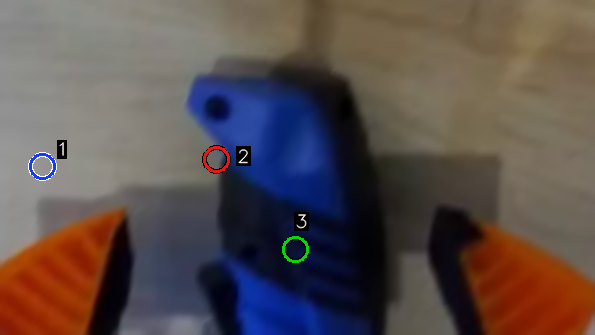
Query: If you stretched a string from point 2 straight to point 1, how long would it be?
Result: Around 2.1 inches, point to point.
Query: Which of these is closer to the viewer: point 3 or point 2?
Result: Point 3, it seems.
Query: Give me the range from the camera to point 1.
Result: Its depth is about 7.9 inches.
